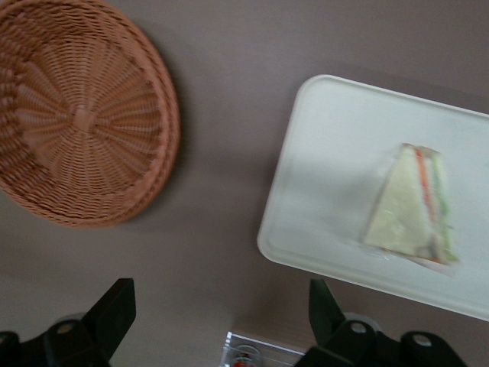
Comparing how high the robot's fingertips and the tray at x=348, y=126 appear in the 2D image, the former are lower.
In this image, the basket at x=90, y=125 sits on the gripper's left.
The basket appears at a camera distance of 419 mm.
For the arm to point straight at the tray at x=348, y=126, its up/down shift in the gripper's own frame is 93 mm up.
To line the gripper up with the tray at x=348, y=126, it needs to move 146 mm right.
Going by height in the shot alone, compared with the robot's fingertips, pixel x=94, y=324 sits lower.
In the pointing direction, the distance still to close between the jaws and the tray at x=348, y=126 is 237 mm.
